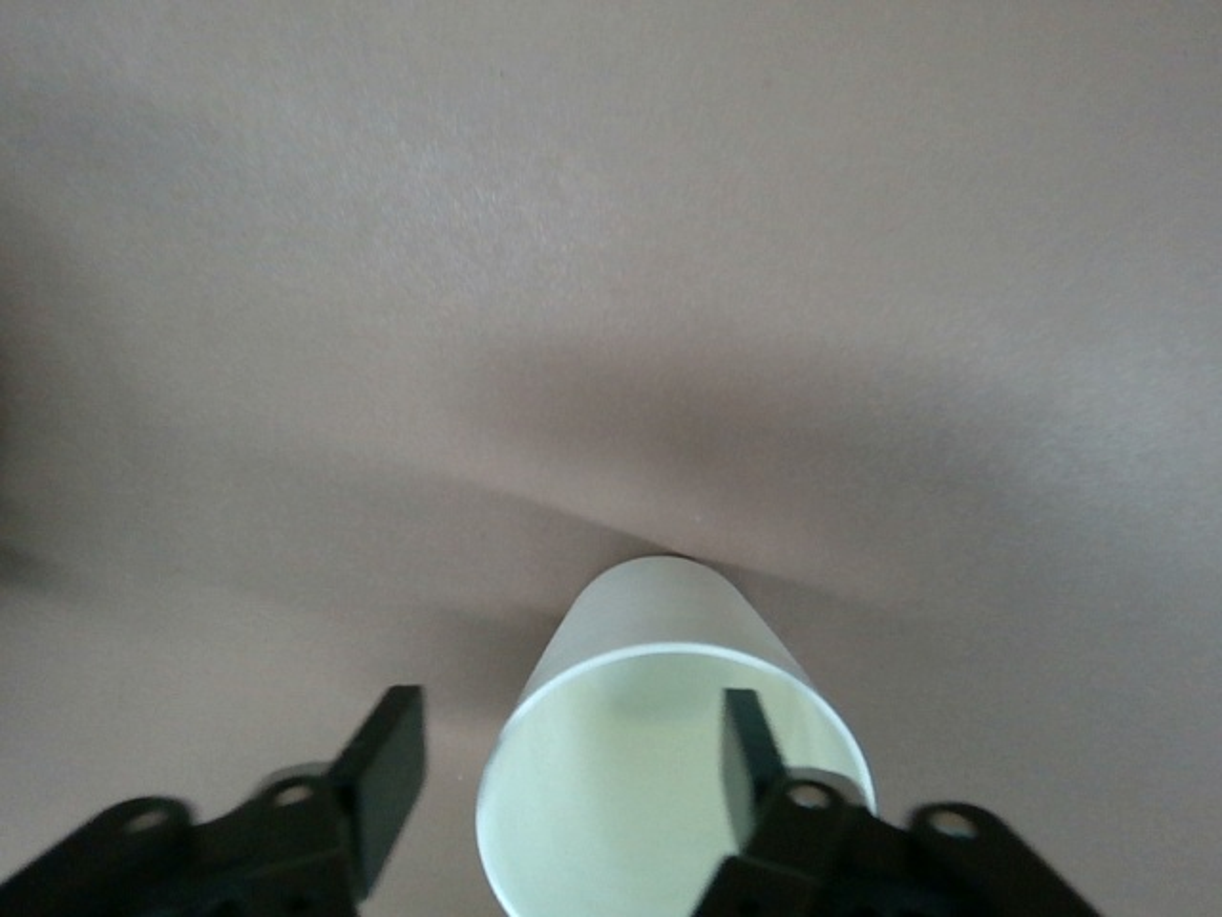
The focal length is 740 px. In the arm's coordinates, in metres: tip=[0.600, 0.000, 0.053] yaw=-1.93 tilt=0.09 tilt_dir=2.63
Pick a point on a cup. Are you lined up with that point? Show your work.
Cup: pixel (600, 810)
Going straight down, the gripper lands at: (585, 640)
Error right in the image ≈ 0.006 m
Error up in the image ≈ -0.027 m
Image right, in the arm's axes = (cos(yaw), sin(yaw)) = (cos(-1.93), sin(-1.93)) = (-0.352, -0.936)
Image up, in the arm's axes = (-sin(yaw), cos(yaw)) = (0.936, -0.352)
Move = error right × image right + error up × image up = 0.006 × (-0.352, -0.936) + (-0.027) × (0.936, -0.352) = (-0.027, 0.004) m
New position = tip + move = (0.600, 0.000) + (-0.027, 0.004) = (0.573, 0.004) m
Length of the move = √((-0.027)² + 0.004²) = 0.027 m
Lined up (within 0.02 m)? 0.027 ≥ 0.02, so no
